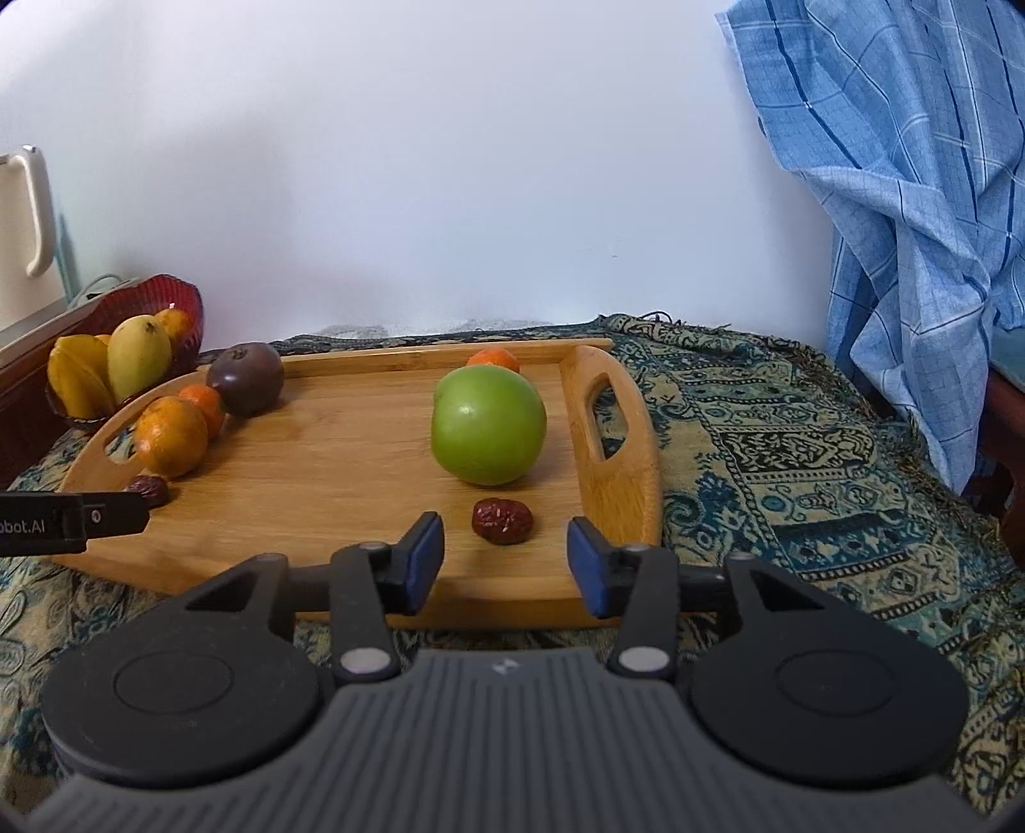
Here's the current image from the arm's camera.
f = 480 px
Out of the red date at (503,521) and the wooden tray at (334,462), closest to the camera is the red date.
To fit around the green apple at (488,425), the fingers should spread 5.8 cm.
Measured across, the red date at (503,521) comes to 2.7 cm.
